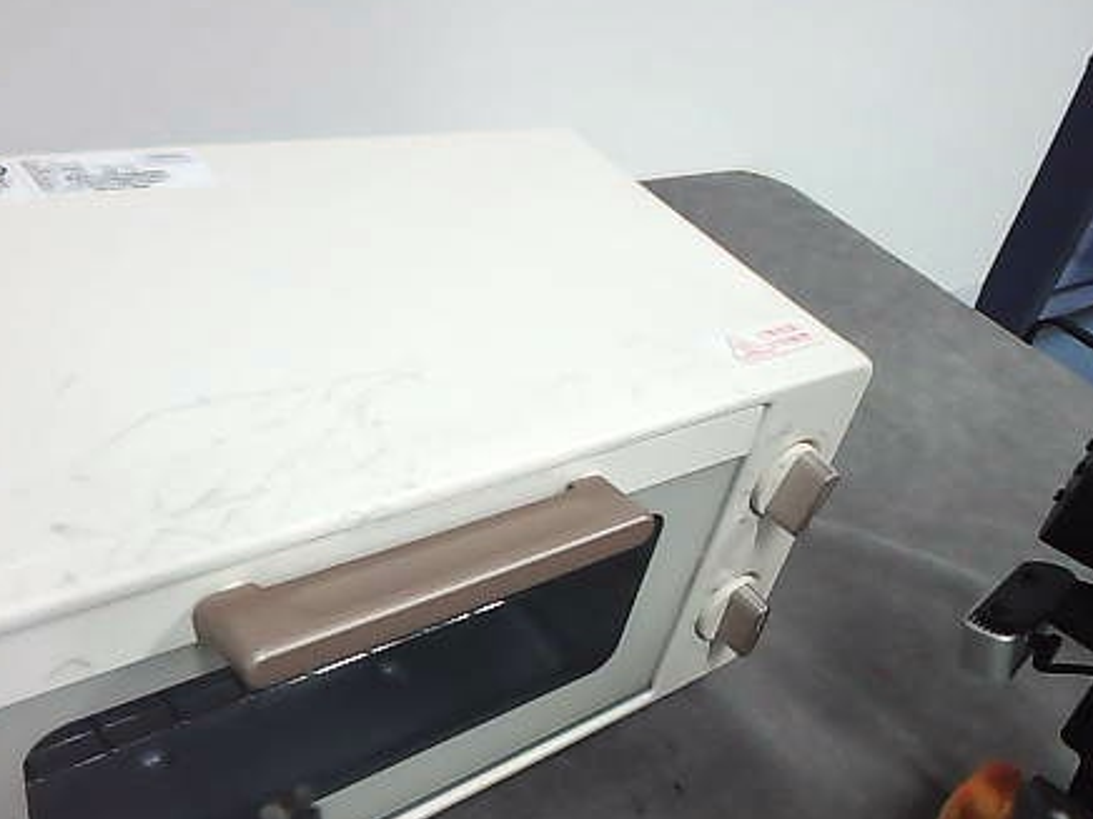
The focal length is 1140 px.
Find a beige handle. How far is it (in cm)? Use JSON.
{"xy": [287, 629], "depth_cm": 28.0}
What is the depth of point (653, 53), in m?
0.97
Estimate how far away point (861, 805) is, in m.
0.56
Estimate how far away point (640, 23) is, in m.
0.94
